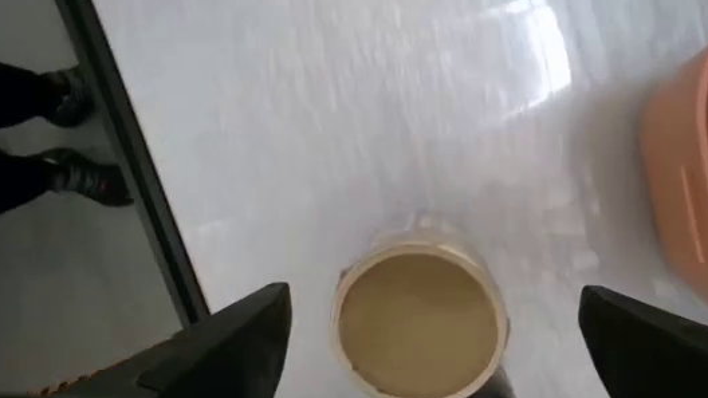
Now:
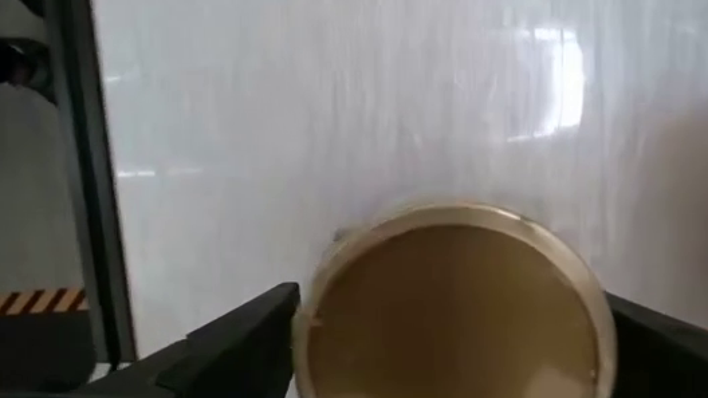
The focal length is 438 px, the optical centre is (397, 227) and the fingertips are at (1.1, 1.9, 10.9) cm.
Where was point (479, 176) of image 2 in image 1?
[470, 170]
